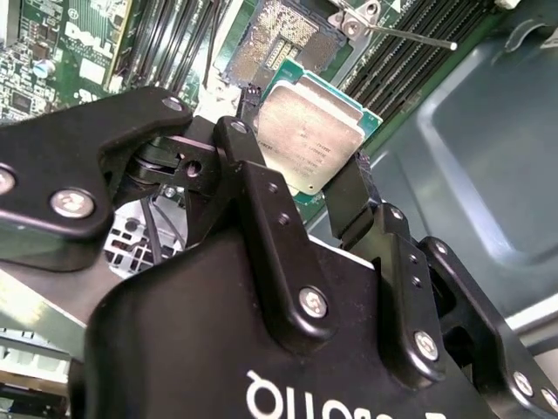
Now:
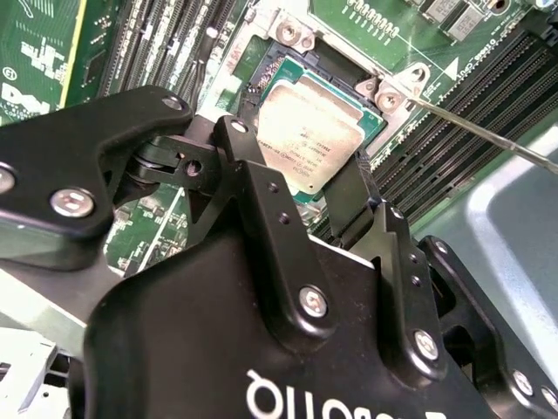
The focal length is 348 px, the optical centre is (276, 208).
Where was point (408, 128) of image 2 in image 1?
[368, 53]
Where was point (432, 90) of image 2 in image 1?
[384, 21]
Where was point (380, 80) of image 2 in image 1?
[345, 12]
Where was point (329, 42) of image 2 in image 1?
out of view
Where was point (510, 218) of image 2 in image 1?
[445, 118]
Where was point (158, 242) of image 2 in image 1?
hidden
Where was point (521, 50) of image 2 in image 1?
out of view
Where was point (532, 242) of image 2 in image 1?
[457, 129]
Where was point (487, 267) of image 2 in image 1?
[428, 153]
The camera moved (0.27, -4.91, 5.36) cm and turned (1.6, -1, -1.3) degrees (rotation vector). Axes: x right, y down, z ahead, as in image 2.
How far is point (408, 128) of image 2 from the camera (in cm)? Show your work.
In image 1: (368, 53)
Lens distortion: small
Corrected for the turn = (368, 53) rotated by (-1.6, 1, 1.3) degrees = (377, 66)
Shift in y = 66 − 128 = -62 px
Pixels from centre = 66 − 208 = -142 px
Depth = (focal length × move down − pixels from centre × move ahead) / shift = (348 × (-4.91) − (-142) × 5.36) / (-62) = (-1708.68 − (-761.12)) / (-62) = -947.56 / (-62) = 15.3 cm
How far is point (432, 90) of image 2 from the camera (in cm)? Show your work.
In image 1: (384, 21)
Lens distortion: small
Corrected for the turn = (384, 21) rotated by (-1.6, 1, 1.3) degrees = (393, 35)
Shift in y = 35 − 90 = -55 px
Pixels from centre = 35 − 208 = -173 px
Depth = (focal length × move down − pixels from centre × move ahead) / shift = (348 × (-4.91) − (-173) × 5.36) / (-55) = (-1708.68 − (-927.28)) / (-55) = -781.4 / (-55) = 14.2 cm
